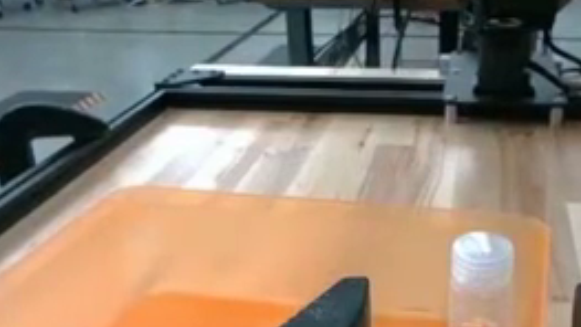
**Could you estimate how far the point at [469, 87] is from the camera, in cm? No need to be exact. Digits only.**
76

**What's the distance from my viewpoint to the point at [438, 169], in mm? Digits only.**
612

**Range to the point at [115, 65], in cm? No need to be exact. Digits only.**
371

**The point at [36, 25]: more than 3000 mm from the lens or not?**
yes

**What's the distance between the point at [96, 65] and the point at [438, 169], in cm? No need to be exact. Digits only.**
333

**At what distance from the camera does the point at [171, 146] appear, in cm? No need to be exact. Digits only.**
71

